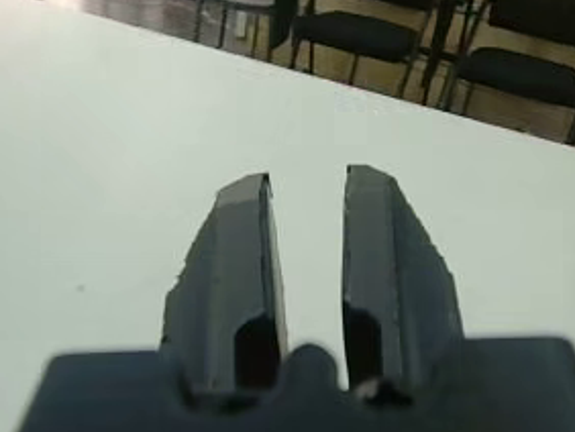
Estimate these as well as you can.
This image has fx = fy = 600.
**Question:** How far is pixel (100, 200) from where the picture was taken? Tell me briefly.
**Answer:** About 0.37 m from the camera.

**Question:** Give me the depth of pixel (429, 51). Answer in a sentence.
**Answer:** The depth is 2.48 m.

**Question:** So which is further, pixel (451, 54) or pixel (247, 153)? Answer in a sentence.
**Answer:** Pixel (451, 54) is deeper.

**Question:** Can you tell how far pixel (113, 263) is from the camera? Answer in a sentence.
**Answer:** That's 0.32 m.

